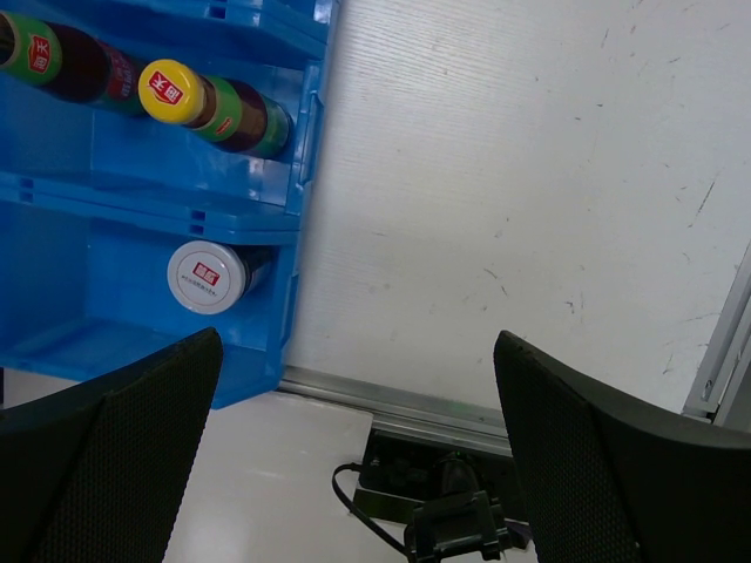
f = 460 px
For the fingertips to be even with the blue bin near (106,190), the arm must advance 198 mm.
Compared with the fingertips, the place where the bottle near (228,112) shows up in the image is higher.
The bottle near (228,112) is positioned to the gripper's left.
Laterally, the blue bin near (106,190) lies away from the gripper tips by 204 mm to the left.
